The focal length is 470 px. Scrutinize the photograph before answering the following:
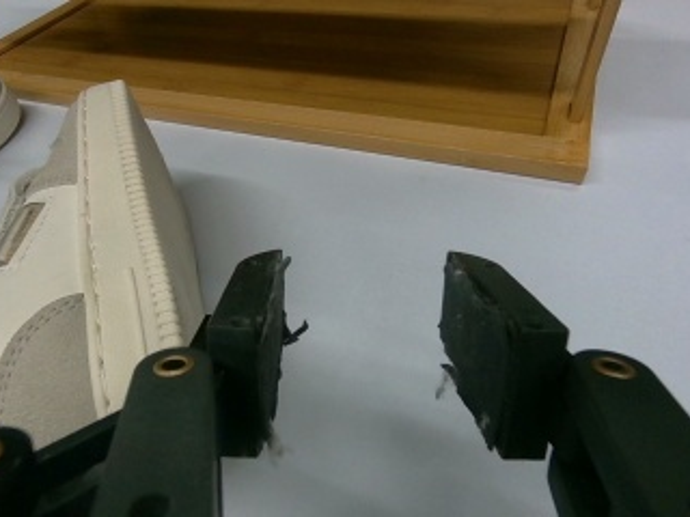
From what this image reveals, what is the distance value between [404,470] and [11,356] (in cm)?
11.2

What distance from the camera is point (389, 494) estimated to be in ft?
0.455

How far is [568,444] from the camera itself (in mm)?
69

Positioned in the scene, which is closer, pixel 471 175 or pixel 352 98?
pixel 471 175

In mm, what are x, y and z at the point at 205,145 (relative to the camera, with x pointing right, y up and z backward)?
(-81, 66, -267)

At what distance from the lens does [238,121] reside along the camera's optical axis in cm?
26.9

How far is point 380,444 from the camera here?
14.8 cm

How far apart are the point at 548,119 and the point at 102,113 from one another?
204 mm

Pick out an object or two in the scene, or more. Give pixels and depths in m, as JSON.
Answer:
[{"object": "sole", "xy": [126, 216], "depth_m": 0.136}]

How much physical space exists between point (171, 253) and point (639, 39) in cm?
31.5

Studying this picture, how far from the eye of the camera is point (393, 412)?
0.155 m

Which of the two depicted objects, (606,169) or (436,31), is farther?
(436,31)

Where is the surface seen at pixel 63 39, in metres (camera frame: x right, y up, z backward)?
(-0.240, 0.187, -0.385)

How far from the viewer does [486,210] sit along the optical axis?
0.212 m

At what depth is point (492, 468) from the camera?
0.141 meters

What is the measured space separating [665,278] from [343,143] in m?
0.156

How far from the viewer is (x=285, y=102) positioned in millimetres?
281

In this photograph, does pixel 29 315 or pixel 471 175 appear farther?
pixel 471 175
